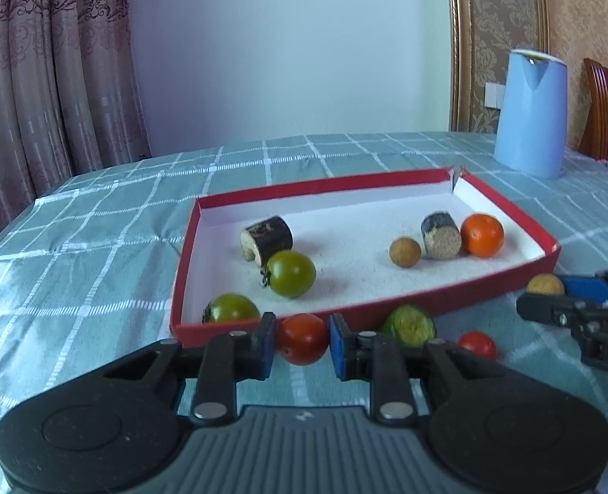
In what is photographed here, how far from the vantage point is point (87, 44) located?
30.42 inches

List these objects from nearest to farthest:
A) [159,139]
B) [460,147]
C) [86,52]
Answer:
[460,147] < [86,52] < [159,139]

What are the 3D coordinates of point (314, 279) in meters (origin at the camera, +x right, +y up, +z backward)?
(0.009, -0.026, -0.251)

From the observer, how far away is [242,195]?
1.093 feet

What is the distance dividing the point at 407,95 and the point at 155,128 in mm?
1031

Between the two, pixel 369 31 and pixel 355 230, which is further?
pixel 369 31

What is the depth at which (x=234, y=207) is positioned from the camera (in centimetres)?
33.4

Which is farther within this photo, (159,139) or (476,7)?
(159,139)

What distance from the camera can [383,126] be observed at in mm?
1102

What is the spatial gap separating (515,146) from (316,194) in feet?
1.35

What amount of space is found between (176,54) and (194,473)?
1.34 meters

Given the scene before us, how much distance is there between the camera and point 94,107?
3.021 feet

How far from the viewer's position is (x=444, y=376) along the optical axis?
72 mm

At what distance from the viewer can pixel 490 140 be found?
0.65m

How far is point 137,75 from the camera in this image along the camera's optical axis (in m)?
1.06

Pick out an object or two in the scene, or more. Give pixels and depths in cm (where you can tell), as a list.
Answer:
- brown longan (404,252): 24.8 cm
- blue kettle (532,114): 41.5 cm
- red box (362,317): 18.6 cm
- small red tomato (477,344)
- teal checked cloth (79,271): 27.3 cm

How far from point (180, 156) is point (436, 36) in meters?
0.96

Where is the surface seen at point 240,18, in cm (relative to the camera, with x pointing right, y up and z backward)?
(-23.3, 83.6, -92.3)
